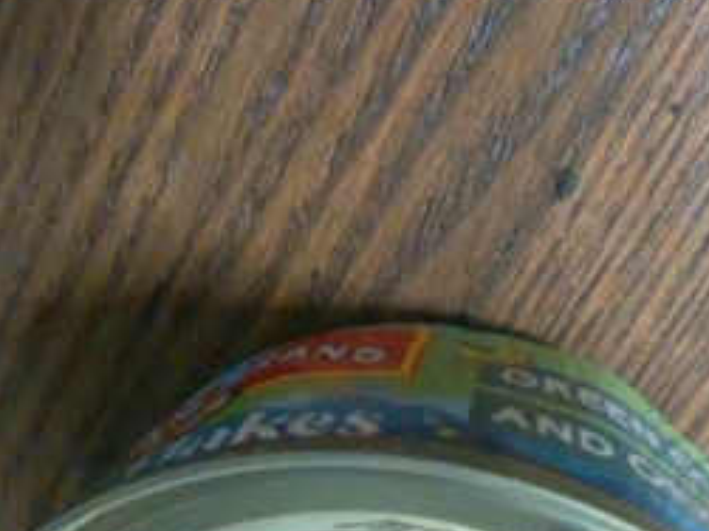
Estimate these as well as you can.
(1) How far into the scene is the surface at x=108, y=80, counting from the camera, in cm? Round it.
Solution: Approximately 9 cm.
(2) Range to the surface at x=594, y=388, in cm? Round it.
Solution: 8 cm, roughly.
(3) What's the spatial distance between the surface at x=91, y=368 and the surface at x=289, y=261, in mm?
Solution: I get 25 mm.
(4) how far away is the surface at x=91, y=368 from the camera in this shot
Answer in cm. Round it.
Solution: I'd estimate 10 cm.
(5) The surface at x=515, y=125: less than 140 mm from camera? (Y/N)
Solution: Y.
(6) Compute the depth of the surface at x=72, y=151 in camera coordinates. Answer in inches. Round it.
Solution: 4 in.
